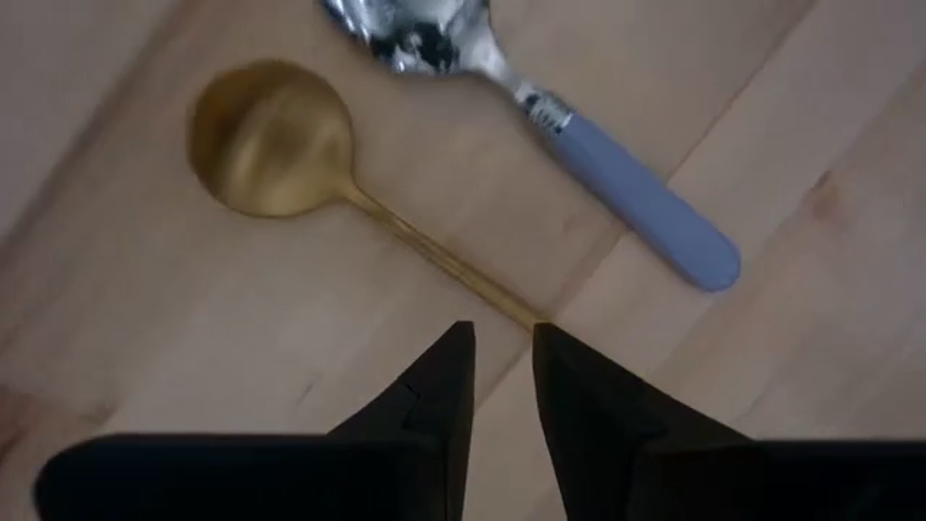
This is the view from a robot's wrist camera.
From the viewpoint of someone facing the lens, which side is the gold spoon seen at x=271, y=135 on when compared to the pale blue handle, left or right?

right

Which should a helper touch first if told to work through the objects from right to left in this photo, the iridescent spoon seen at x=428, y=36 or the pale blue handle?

the pale blue handle

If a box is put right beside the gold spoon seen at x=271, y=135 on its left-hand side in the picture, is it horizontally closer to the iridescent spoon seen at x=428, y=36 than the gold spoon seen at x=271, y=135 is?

no

